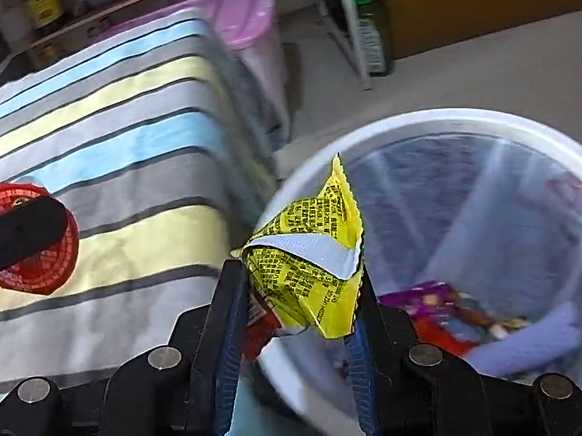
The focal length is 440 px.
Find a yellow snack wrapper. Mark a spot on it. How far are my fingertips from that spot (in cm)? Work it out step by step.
Where the fingertips would meet: pixel (292, 286), depth ≈ 12.9 cm
Yellow snack wrapper: pixel (305, 257), depth ≈ 11.2 cm
Forward = object depth - fingertip depth = 11.2 - 12.9 = -1.7 cm
Right of the fingertips ≈ 0.3 cm
Down from the fingertips ≈ -1.3 cm
Total distance = sqrt(forward^2 + right^2 + down^2) = sqrt((-1.7)^2 + 0.3^2 + (-1.3)^2) = 2.2 cm
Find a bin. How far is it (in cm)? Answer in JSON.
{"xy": [494, 205], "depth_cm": 31.8}
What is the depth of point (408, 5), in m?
1.14
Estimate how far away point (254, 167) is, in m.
0.42
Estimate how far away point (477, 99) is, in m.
1.03
